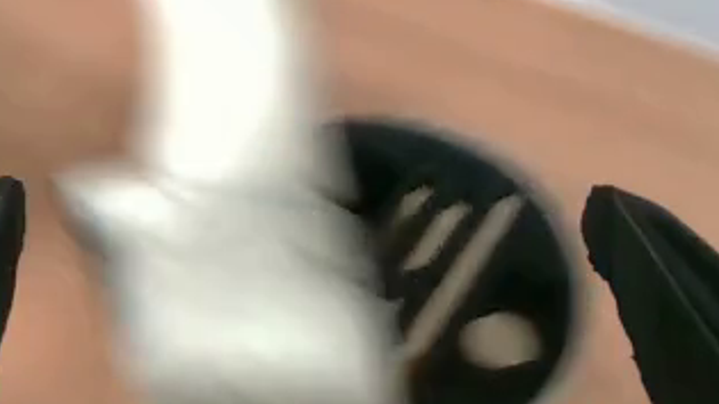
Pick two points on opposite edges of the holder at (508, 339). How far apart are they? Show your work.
Physical size ≈ 5.4 cm
Endpoints: (400, 357), (576, 329)
Size in the image = √((576 − 400)² + (357 − 329)²) = 178 px
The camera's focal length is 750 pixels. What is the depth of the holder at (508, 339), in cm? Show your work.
Depth = focal length × physical size ÷ size in the image = 750 × 5.4 ÷ 178 = 22.8 cm
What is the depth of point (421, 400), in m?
0.220
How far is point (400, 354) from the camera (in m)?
0.233
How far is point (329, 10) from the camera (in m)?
0.690
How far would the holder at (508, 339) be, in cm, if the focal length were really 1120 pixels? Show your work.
Depth = focal length × physical size ÷ size in the image = 1120 × 5.4 ÷ 178 = 34.0 cm
